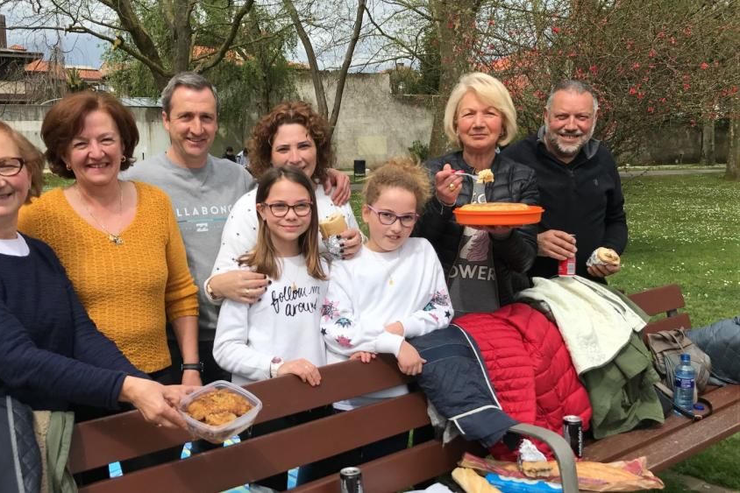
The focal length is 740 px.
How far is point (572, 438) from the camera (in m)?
3.236
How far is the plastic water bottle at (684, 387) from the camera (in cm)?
378.3
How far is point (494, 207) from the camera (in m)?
3.183
